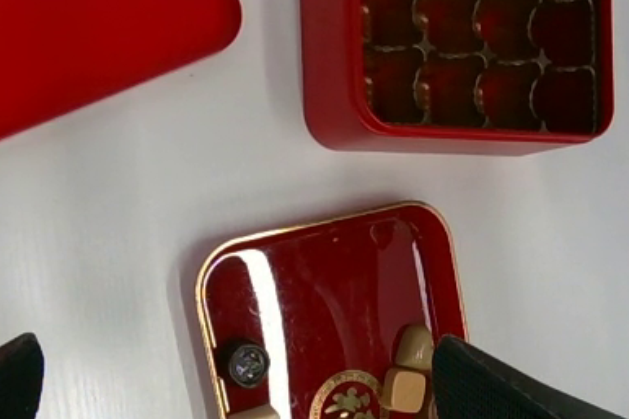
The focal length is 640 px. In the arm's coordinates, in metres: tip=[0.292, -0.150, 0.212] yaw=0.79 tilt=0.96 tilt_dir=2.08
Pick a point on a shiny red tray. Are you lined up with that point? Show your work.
Shiny red tray: pixel (326, 292)
Where the gripper would land, going straight down: (100, 322)
Offset right in the picture ≈ 0.131 m
Offset up in the picture ≈ 0.016 m
Picture right, in the arm's axes = (cos(yaw), sin(yaw)) = (cos(0.79), sin(0.79)) = (0.704, 0.710)
Picture up, in the arm's axes = (-sin(yaw), cos(yaw)) = (-0.710, 0.704)
Move = offset right * picture right + offset up * picture up = 0.131 * (0.704, 0.710) + 0.016 * (-0.710, 0.704) = (0.081, 0.104) m
Target = tip + move = (0.292, -0.150) + (0.081, 0.104) = (0.373, -0.046) m
Distance to move = sqrt(0.081^2 + 0.104^2) = 0.132 m
Lined up (within 0.02 m)? 0.132 >= 0.02, so no
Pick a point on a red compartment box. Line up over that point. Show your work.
Red compartment box: pixel (453, 12)
Where the gripper would land, going straight down: (100, 322)
Offset right in the picture ≈ 0.189 m
Offset up in the picture ≈ 0.174 m
Picture right, in the arm's axes = (cos(yaw), sin(yaw)) = (cos(0.79), sin(0.79)) = (0.704, 0.710)
Picture up, in the arm's axes = (-sin(yaw), cos(yaw)) = (-0.710, 0.704)
Move = offset right * picture right + offset up * picture up = 0.189 * (0.704, 0.710) + 0.174 * (-0.710, 0.704) = (0.010, 0.257) m
Target = tip + move = (0.292, -0.150) + (0.010, 0.257) = (0.302, 0.107) m
Distance to move = sqrt(0.010^2 + 0.257^2) = 0.257 m
Lined up before moving (within 0.02 m)? 0.257 >= 0.02, so no
